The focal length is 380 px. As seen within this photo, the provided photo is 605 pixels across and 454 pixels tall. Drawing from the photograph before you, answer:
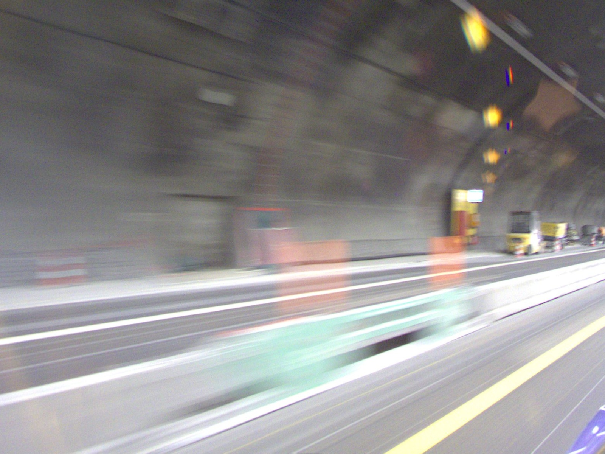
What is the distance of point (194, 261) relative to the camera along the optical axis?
10519 millimetres

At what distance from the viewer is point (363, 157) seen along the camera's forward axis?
1401 centimetres

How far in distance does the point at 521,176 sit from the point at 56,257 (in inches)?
944

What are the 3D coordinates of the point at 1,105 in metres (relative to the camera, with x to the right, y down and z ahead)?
(-5.89, -2.29, 7.47)

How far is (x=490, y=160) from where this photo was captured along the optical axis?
19548 millimetres

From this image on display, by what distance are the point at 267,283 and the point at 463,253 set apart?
11928mm

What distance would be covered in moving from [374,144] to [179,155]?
24.0 feet

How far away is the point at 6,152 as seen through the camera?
7.76m

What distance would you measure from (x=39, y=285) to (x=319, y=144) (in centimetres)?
846

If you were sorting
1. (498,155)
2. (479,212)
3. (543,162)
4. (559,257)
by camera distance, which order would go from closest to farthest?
(559,257) → (498,155) → (479,212) → (543,162)

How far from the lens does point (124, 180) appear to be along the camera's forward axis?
30.3ft

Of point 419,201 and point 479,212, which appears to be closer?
point 419,201

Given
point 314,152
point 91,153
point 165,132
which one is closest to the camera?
point 91,153

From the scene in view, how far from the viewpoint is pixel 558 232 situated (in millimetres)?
22917

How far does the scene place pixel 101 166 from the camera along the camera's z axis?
350 inches

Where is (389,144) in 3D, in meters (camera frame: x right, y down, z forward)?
(3.38, -3.07, 14.42)

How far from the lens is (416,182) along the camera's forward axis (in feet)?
54.6

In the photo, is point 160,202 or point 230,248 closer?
point 160,202

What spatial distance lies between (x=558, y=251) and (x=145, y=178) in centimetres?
2119

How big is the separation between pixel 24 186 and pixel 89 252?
185 cm

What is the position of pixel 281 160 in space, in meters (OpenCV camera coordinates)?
(-0.66, -2.04, 11.89)

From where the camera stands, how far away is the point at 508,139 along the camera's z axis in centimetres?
1878
